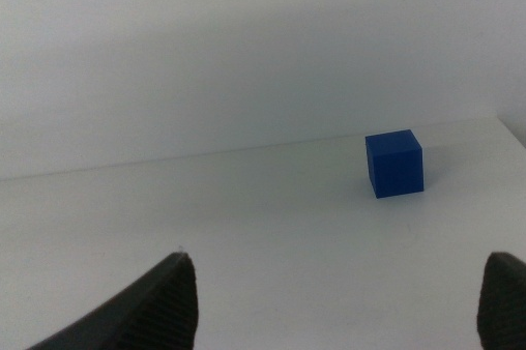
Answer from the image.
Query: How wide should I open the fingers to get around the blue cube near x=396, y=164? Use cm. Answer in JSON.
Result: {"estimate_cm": 5.5}
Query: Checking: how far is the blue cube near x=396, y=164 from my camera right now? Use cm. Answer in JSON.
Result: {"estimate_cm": 47.1}
